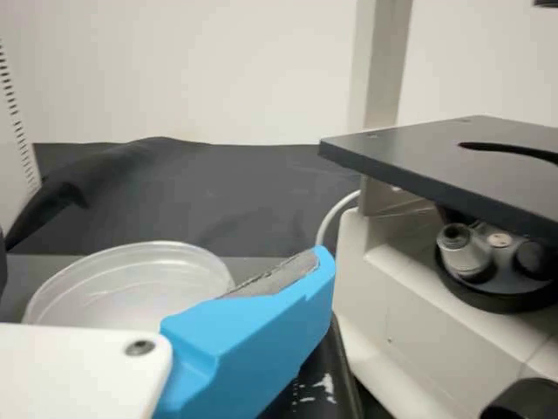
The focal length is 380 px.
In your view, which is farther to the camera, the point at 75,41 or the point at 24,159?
the point at 75,41

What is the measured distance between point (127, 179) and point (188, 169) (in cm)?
12.7

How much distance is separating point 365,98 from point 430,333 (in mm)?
187

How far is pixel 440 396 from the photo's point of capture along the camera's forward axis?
245mm

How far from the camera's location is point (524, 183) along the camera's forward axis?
179mm

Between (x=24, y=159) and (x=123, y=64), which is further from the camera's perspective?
(x=123, y=64)

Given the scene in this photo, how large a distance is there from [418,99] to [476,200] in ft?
2.629

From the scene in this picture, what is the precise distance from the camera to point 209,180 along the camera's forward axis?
0.743m

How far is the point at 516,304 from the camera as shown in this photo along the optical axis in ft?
0.718

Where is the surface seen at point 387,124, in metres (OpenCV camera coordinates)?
(0.094, -0.074, 0.334)

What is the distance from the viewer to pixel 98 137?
1.036 metres

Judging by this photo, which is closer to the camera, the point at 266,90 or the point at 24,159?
the point at 24,159

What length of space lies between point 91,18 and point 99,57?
0.278ft

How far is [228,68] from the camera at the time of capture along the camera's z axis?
36.95 inches

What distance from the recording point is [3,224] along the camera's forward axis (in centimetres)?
47.8

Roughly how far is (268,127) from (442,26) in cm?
45.2

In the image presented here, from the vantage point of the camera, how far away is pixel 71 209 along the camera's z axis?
0.582 meters

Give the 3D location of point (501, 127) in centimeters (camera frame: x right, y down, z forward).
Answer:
(16.8, -6.1, 29.1)

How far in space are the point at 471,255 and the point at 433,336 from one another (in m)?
0.065

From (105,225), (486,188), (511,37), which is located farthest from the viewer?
(511,37)

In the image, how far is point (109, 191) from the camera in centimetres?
65.8

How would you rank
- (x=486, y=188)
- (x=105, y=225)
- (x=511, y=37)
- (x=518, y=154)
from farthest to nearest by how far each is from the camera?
(x=511, y=37) > (x=105, y=225) > (x=518, y=154) > (x=486, y=188)

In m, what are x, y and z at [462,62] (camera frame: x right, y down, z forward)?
(0.406, -0.324, 0.852)
